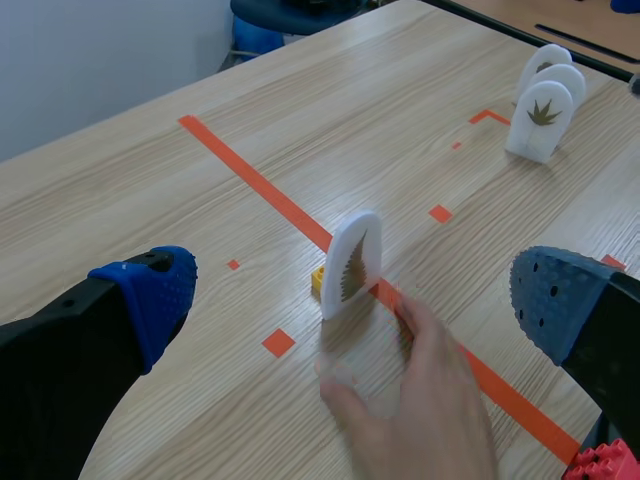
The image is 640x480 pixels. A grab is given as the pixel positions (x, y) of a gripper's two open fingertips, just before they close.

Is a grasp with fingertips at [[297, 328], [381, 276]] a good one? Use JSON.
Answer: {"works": false, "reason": "misses"}

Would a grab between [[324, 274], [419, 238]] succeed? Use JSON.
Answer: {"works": false, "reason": "slips"}

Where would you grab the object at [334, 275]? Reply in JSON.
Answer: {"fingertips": [[307, 265], [400, 228]]}

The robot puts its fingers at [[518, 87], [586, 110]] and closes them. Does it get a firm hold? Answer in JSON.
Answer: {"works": true}

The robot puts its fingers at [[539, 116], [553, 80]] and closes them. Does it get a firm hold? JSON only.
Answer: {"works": true}

